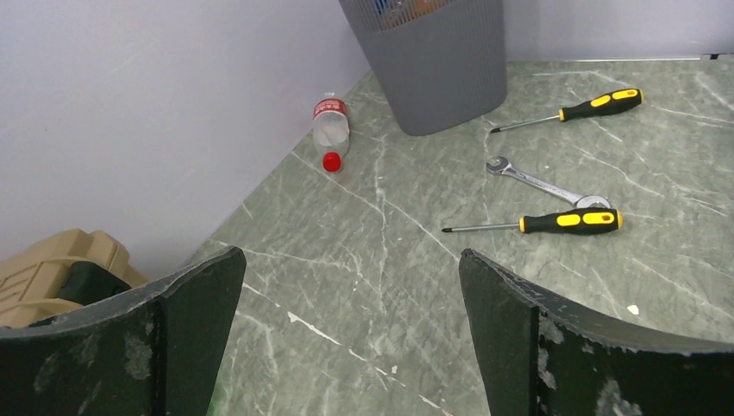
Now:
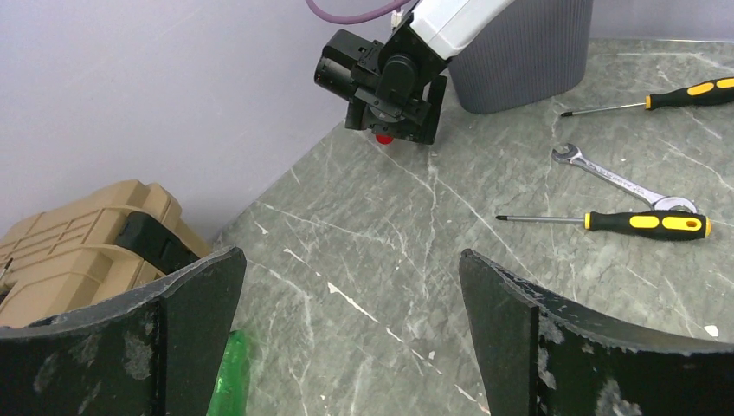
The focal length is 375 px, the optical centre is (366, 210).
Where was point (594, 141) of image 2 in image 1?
[521, 152]
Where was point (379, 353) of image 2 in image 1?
[344, 375]
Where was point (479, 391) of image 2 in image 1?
[441, 397]
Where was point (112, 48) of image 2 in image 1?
[44, 98]
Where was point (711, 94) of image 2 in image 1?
[609, 104]
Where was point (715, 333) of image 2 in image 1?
[636, 311]
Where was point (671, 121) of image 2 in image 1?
[582, 130]
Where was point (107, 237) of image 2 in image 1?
[48, 291]
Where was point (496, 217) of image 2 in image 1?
[442, 231]
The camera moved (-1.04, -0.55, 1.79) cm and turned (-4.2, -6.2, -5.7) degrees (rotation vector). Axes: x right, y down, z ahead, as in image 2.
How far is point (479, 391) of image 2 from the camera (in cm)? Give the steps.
In image 1: (441, 397)
Lens distortion: small
Corrected for the turn = (441, 397) rotated by (4.2, 6.2, 5.7) degrees = (463, 376)
Shift in x = 463 - 479 = -16 px
Pixels from centre = 463 - 366 = 97 px
Depth = (focal length · move right - pixels from centre · move ahead) / shift = (375 · (-1.04) - 97 · 1.79) / (-16) = (-390 - 173.63) / (-16) = -563.63 / (-16) = 35.2 cm
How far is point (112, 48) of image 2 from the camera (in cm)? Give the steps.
In image 1: (44, 98)
Lens distortion: small
Corrected for the turn = (44, 98) rotated by (4.2, 6.2, 5.7) degrees = (114, 50)
Shift in x = 114 - 112 = 2 px, too small to triangulate
Depth ≈ 49.9 cm
